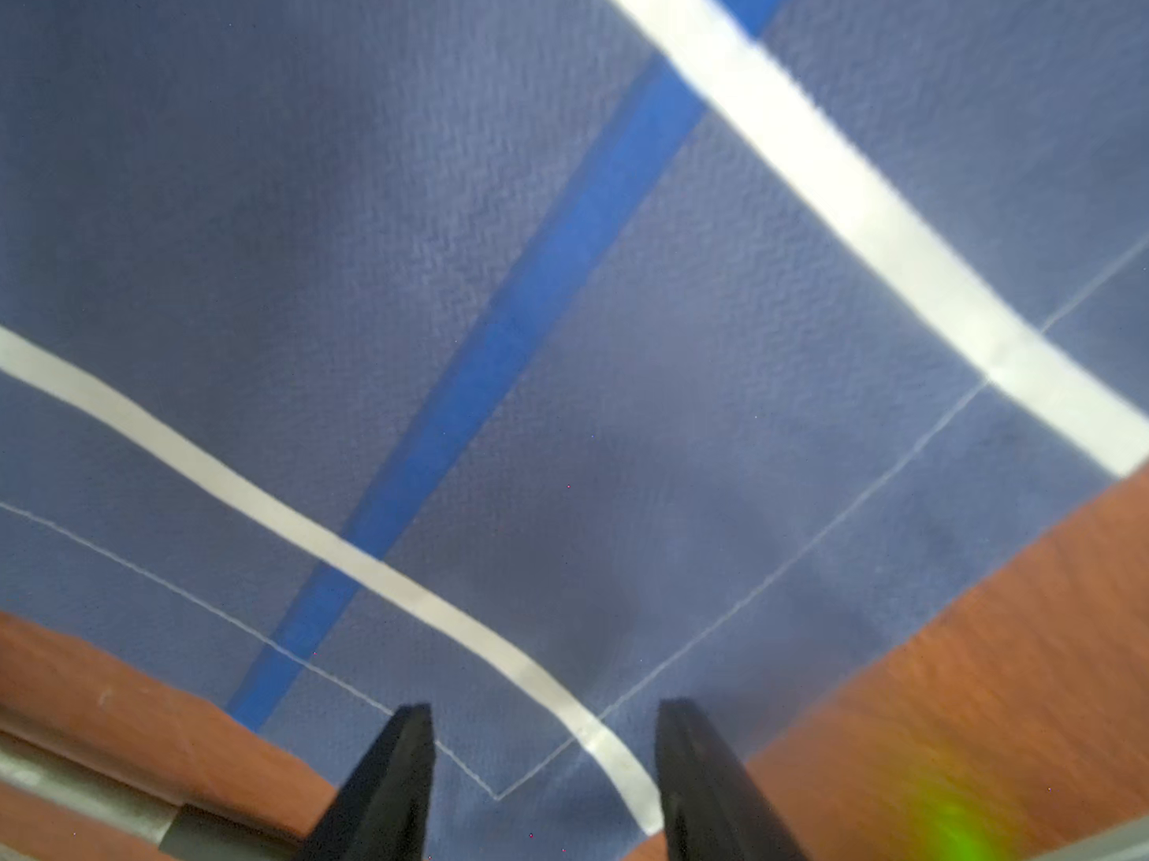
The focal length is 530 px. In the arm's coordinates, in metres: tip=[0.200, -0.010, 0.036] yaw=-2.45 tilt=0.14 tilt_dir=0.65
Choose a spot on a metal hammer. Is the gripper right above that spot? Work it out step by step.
Metal hammer: at (10, 752)
Where the gripper would land: (568, 608)
Gap right in the picture ≈ -0.163 m
Gap up in the picture ≈ -0.065 m
Picture right, in the arm's axes = (cos(yaw), sin(yaw)) = (cos(-2.45), sin(-2.45)) = (-0.770, -0.638)
Picture up, in the arm's axes = (-sin(yaw), cos(yaw)) = (0.638, -0.770)
Move = gap right × picture right + gap up × picture up = -0.163 × (-0.770, -0.638) + (-0.065) × (0.638, -0.770) = (0.084, 0.154) m
Target = tip + move = (0.200, -0.010) + (0.084, 0.154) = (0.284, 0.144) m
Distance to move = √(0.084² + 0.154²) = 0.175 m
Lined up (within 0.02 m)? 0.175 ≥ 0.02, so no
